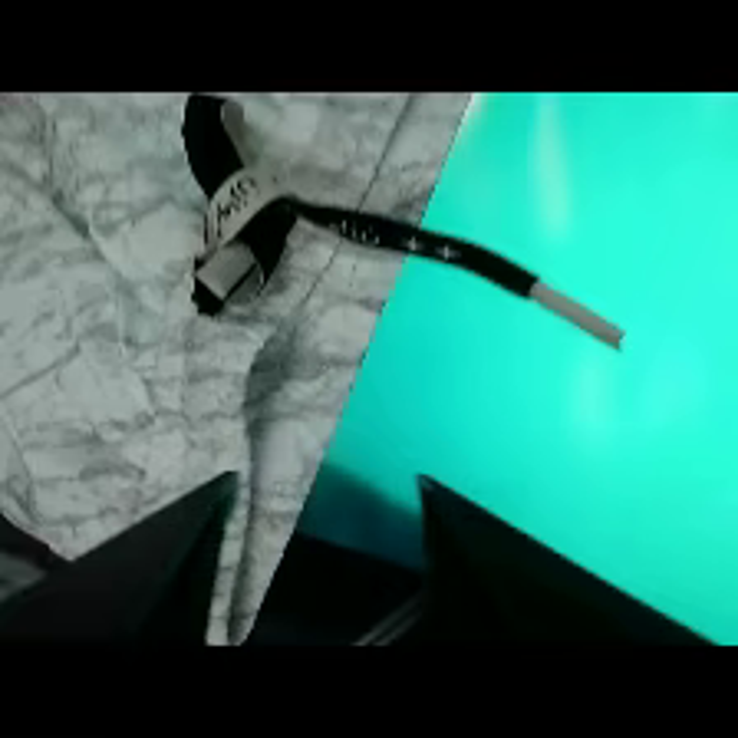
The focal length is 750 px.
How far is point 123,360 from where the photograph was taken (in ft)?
1.21

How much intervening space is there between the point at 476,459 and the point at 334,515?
0.227ft

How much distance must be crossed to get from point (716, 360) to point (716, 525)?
54 mm

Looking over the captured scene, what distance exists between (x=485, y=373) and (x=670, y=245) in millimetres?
75

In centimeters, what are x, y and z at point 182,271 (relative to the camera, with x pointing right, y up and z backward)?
(-6.2, 6.2, -34.2)

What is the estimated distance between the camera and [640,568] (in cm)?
25.8

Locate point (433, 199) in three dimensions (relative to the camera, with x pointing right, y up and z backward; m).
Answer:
(0.044, 0.081, -0.293)

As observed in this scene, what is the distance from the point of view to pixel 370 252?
304 mm

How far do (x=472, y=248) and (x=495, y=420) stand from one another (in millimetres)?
65

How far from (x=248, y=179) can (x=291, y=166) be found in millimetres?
20

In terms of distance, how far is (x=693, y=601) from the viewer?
0.25 m

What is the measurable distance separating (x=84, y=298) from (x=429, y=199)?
7.19 inches

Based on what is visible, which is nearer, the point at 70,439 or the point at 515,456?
the point at 515,456

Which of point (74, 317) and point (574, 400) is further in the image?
point (74, 317)

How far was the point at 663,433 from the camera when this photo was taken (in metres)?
0.25

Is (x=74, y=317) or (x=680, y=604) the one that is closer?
(x=680, y=604)

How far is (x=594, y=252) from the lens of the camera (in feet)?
0.87

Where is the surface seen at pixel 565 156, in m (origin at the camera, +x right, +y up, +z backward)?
(0.088, 0.091, -0.272)

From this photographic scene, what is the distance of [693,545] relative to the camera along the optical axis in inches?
9.84

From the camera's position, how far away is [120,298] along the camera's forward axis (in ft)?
1.20

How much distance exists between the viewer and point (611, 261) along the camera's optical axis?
0.26 m
